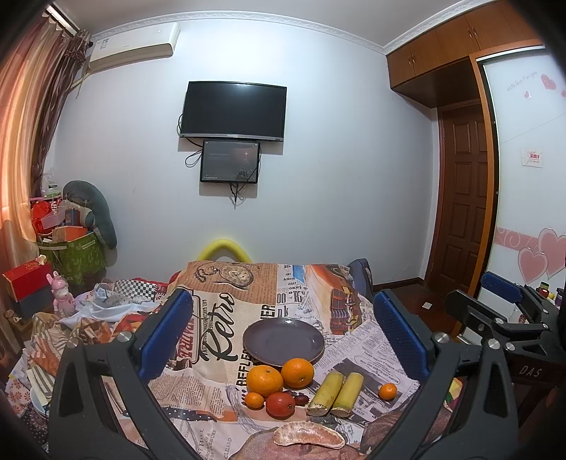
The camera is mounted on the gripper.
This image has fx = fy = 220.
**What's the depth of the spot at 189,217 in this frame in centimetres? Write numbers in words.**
One hundred forty-four centimetres

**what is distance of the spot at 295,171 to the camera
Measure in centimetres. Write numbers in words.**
One hundred fifty-six centimetres

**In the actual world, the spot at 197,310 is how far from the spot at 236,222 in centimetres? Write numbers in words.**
One hundred one centimetres

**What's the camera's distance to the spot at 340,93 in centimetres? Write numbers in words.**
One hundred fifty-two centimetres

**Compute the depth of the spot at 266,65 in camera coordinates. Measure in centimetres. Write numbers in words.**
One hundred thirty-five centimetres

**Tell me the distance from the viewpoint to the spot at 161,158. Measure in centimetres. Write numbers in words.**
One hundred thirty-one centimetres

